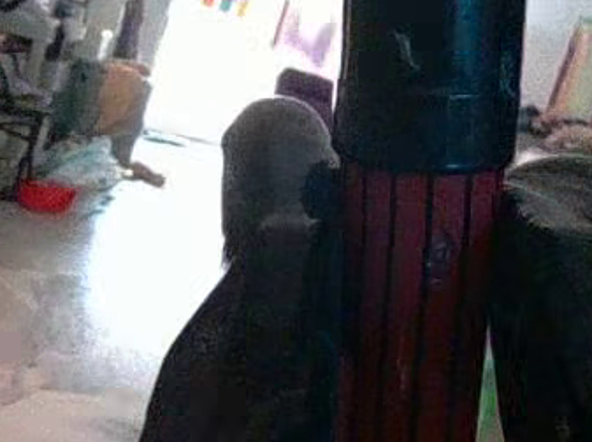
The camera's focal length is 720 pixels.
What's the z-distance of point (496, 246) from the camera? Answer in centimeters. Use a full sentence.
The distance from the camera to point (496, 246) is 8.6 centimetres.
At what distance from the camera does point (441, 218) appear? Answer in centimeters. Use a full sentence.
From where the picture was taken, point (441, 218) is about 8.3 centimetres away.
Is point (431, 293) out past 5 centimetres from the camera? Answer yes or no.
yes
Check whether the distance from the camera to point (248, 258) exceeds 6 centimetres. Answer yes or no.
yes
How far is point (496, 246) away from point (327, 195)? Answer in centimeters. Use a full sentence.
The real-world distance between point (496, 246) and point (327, 195) is approximately 2.2 centimetres.
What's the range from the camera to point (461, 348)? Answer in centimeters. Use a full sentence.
The depth of point (461, 348) is 9.0 centimetres.
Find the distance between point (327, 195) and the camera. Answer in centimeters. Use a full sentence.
The estimated depth of point (327, 195) from the camera is 8.9 centimetres.
